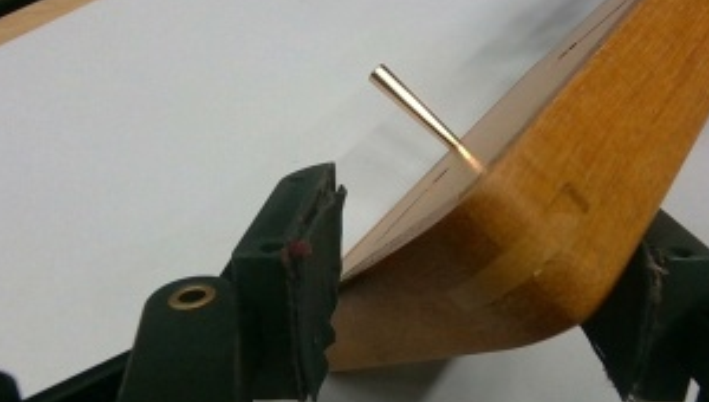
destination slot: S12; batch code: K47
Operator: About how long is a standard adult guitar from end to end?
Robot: About one metre
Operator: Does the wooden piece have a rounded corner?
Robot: Yes, it does
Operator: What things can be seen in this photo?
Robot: A wooden piece, a brass-coloured peg, dark green jaws and a white surface
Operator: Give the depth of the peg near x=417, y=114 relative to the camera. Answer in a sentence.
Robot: The peg near x=417, y=114 has a depth from the camera of 0.213m.
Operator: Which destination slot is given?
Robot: The destination slot is S12.
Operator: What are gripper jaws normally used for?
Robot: They are used to grasp and hold objects.
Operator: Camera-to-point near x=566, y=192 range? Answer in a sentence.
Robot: The point near x=566, y=192 has a depth from the camera of 0.060m.
